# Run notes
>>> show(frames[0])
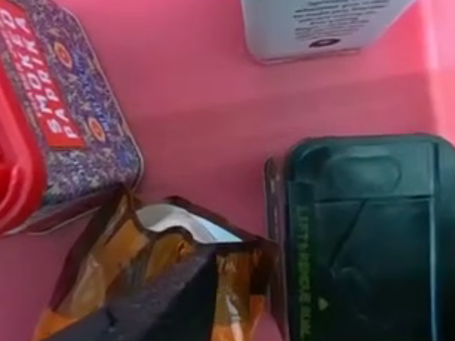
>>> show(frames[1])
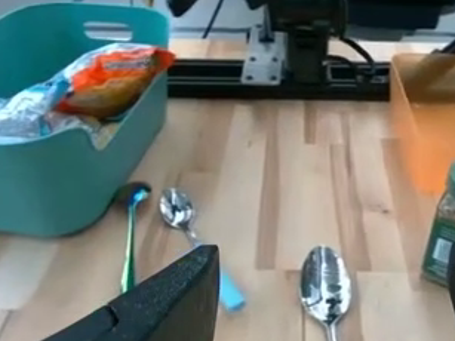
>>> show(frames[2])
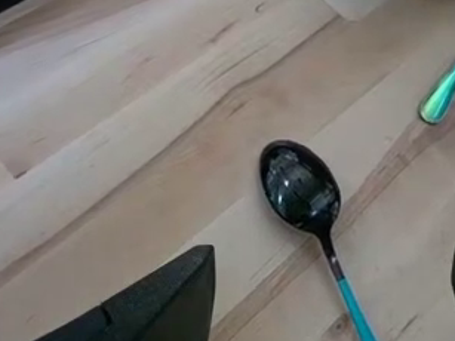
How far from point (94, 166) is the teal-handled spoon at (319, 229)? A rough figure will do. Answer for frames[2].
132 millimetres
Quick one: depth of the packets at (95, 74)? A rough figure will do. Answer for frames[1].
464 millimetres
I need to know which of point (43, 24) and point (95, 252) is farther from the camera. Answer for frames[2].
point (43, 24)
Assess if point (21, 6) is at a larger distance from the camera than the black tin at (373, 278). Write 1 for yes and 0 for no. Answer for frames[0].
1
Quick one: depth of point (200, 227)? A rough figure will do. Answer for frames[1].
451 millimetres
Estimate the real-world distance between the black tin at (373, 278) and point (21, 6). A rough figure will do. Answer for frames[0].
97 millimetres
